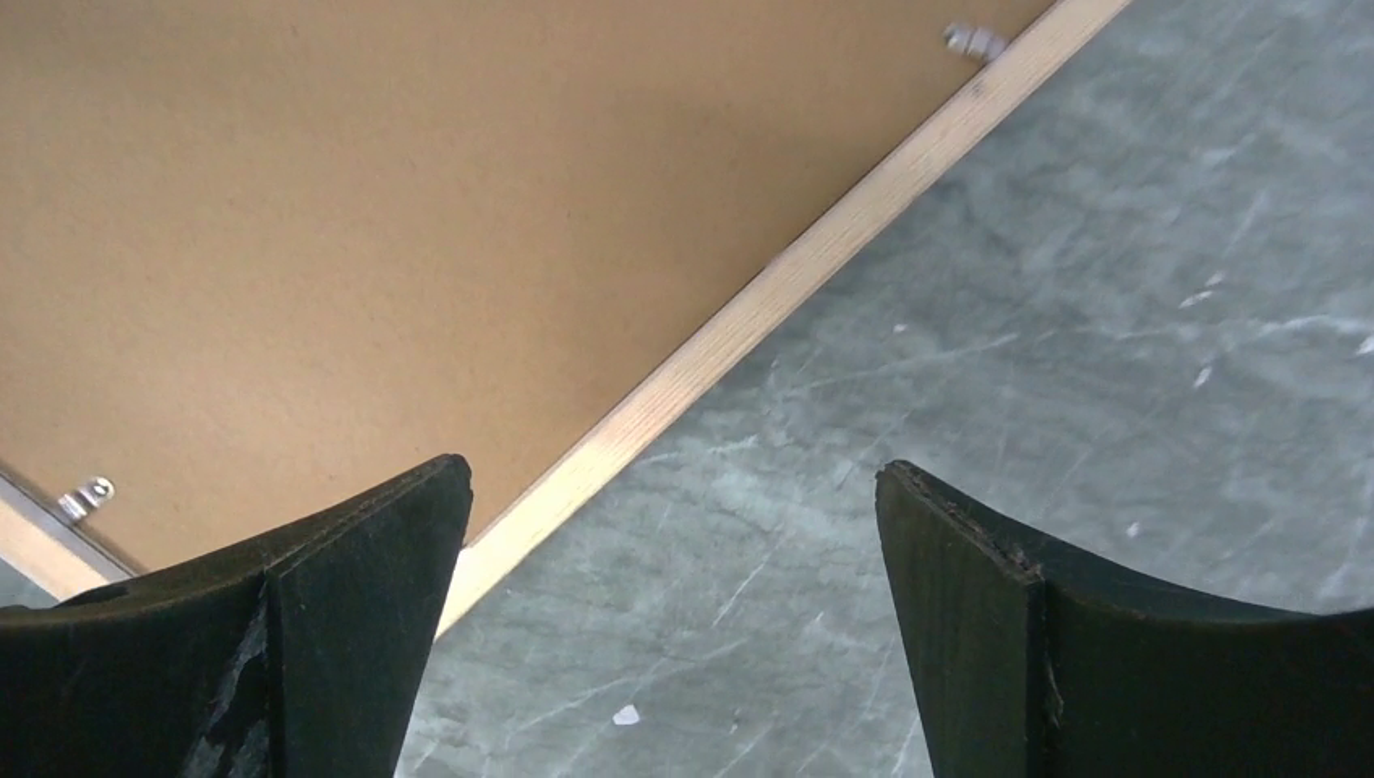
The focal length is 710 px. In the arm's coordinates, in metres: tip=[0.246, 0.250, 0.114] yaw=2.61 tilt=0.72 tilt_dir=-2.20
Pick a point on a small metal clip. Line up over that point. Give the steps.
Small metal clip: pixel (83, 501)
Going straight down, the gripper lands at: (663, 401)
Offset right in the picture ≈ -0.186 m
Offset up in the picture ≈ -0.028 m
Picture right, in the arm's axes = (cos(yaw), sin(yaw)) = (cos(2.61), sin(2.61)) = (-0.862, 0.507)
Picture up, in the arm's axes = (-sin(yaw), cos(yaw)) = (-0.507, -0.862)
Move = offset right × picture right + offset up × picture up = -0.186 × (-0.862, 0.507) + (-0.028) × (-0.507, -0.862) = (0.175, -0.070) m
Goal = tip + move = (0.246, 0.250) + (0.175, -0.070) = (0.421, 0.180) m
Length of the move = √(0.175² + (-0.070)²) = 0.188 m
Lined up before moving (within 0.02 m)? 0.188 ≥ 0.02, so no
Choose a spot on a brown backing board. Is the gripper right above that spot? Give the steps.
Brown backing board: pixel (260, 347)
Going straight down, the gripper lands at: (663, 401)
Offset right in the picture ≈ -0.128 m
Offset up in the picture ≈ 0.020 m
Picture right, in the arm's axes = (cos(yaw), sin(yaw)) = (cos(2.61), sin(2.61)) = (-0.862, 0.507)
Picture up, in the arm's axes = (-sin(yaw), cos(yaw)) = (-0.507, -0.862)
Move = offset right × picture right + offset up × picture up = -0.128 × (-0.862, 0.507) + 0.020 × (-0.507, -0.862) = (0.100, -0.082) m
Goal = tip + move = (0.246, 0.250) + (0.100, -0.082) = (0.346, 0.168) m
Length of the move = √(0.100² + (-0.082)²) = 0.129 m
Lined up (within 0.02 m)? 0.129 ≥ 0.02, so no
